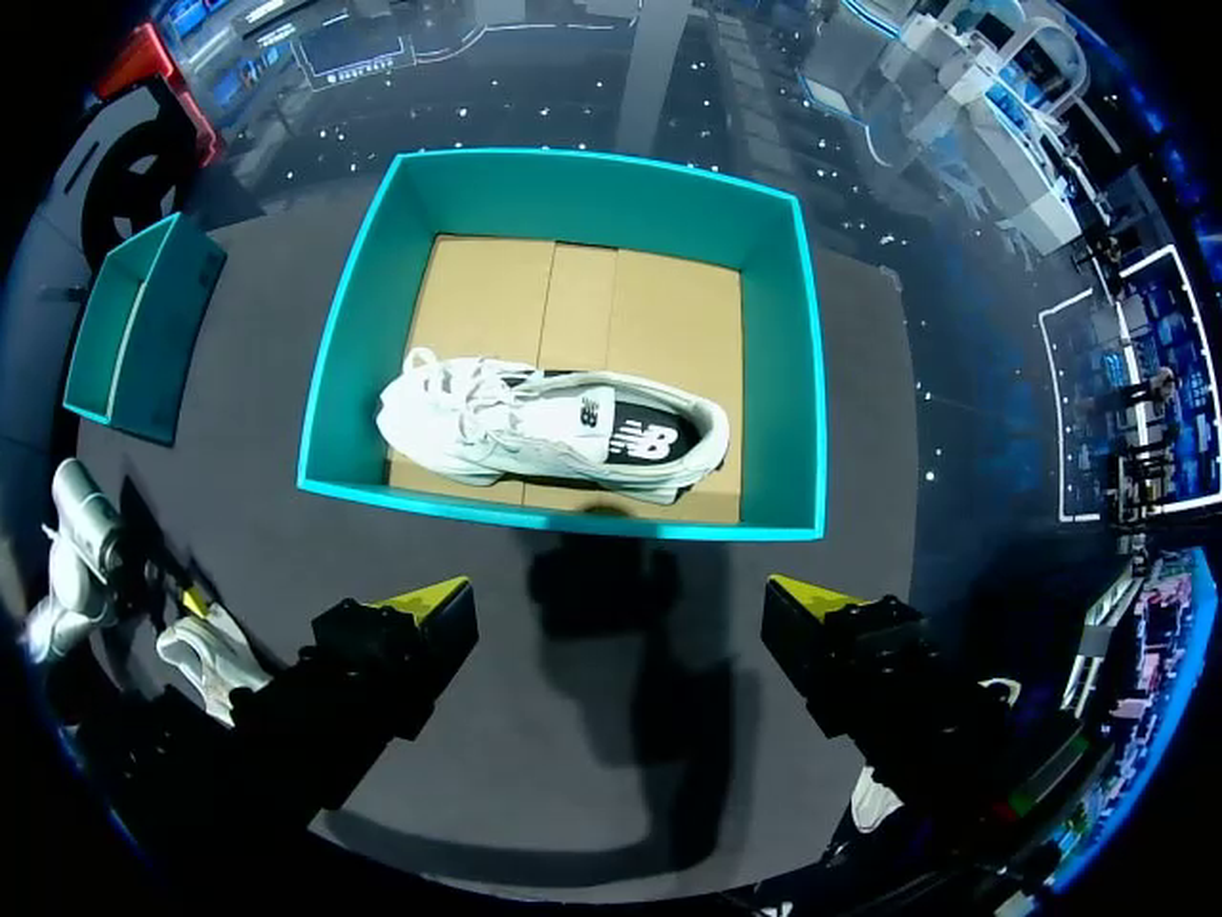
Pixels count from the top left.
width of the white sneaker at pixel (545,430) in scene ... 76 mm
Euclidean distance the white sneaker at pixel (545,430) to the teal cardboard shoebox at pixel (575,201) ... 228 mm
